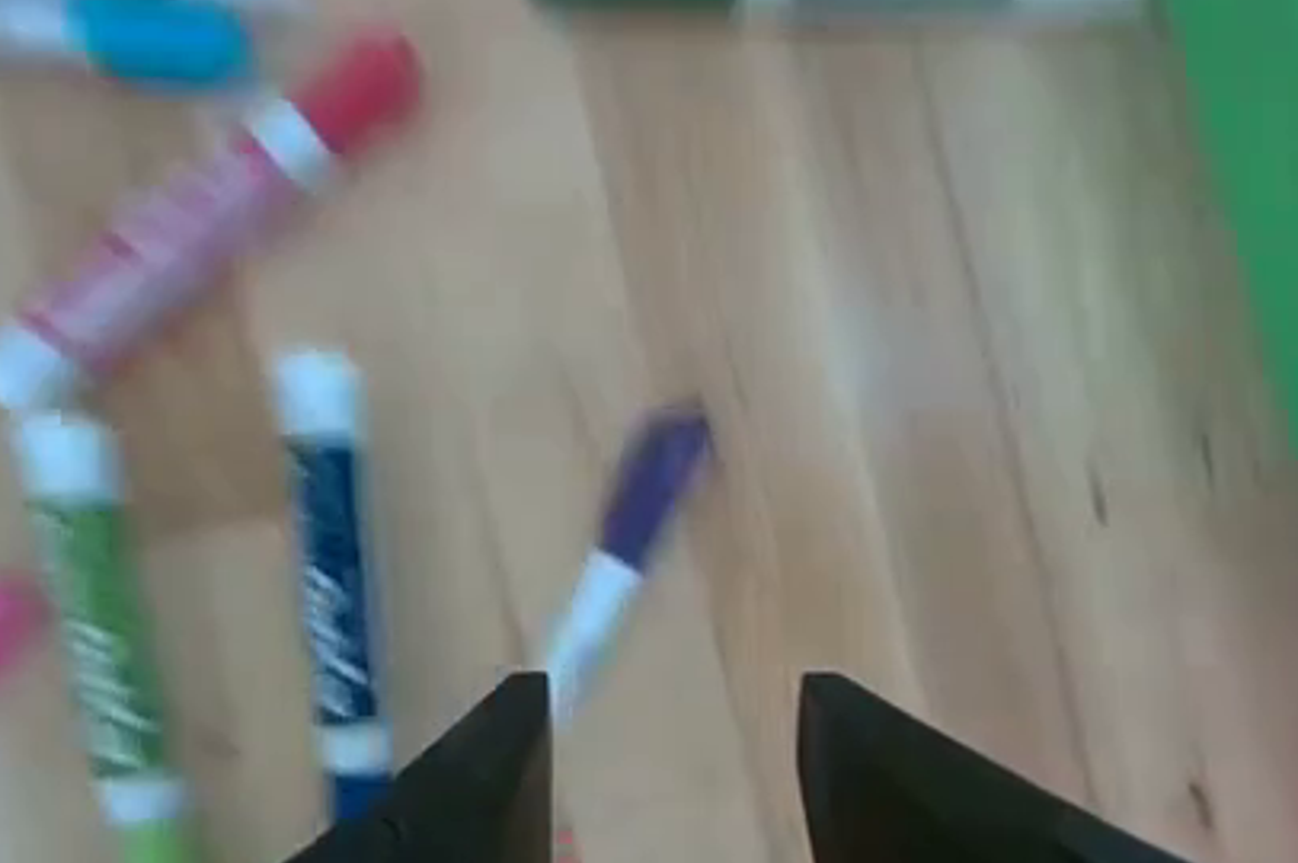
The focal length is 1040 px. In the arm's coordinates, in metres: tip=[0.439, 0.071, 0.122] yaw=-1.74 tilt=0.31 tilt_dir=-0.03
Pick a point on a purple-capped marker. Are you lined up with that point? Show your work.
Purple-capped marker: pixel (621, 541)
Where the gripper would land: (647, 581)
Error right in the image ≈ -0.006 m
Error up in the image ≈ 0.010 m
Image right, in the arm's axes = (cos(yaw), sin(yaw)) = (cos(-1.74), sin(-1.74)) = (-0.168, -0.986)
Image up, in the arm's axes = (-sin(yaw), cos(yaw)) = (0.986, -0.168)
Move = error right × image right + error up × image up = -0.006 × (-0.168, -0.986) + 0.010 × (0.986, -0.168) = (0.011, 0.004) m
Target = tip + move = (0.439, 0.071) + (0.011, 0.004) = (0.450, 0.075) m
Distance to move = √(0.011² + 0.004²) = 0.012 m
Lined up (within 0.02 m)? 0.012 < 0.02, so yes
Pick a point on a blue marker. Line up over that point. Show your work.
Blue marker: pixel (327, 573)
Where the gripper would land: (647, 581)
Error right in the image ≈ -0.071 m
Error up in the image ≈ 0.003 m
Image right, in the arm's axes = (cos(yaw), sin(yaw)) = (cos(-1.74), sin(-1.74)) = (-0.168, -0.986)
Image up, in the arm's axes = (-sin(yaw), cos(yaw)) = (0.986, -0.168)
Move = error right × image right + error up × image up = -0.071 × (-0.168, -0.986) + 0.003 × (0.986, -0.168) = (0.015, 0.070) m
Target = tip + move = (0.439, 0.071) + (0.015, 0.070) = (0.454, 0.141) m
Distance to move = √(0.015² + 0.070²) = 0.072 m
Lined up before the move (within 0.02 m)? 0.072 ≥ 0.02, so no
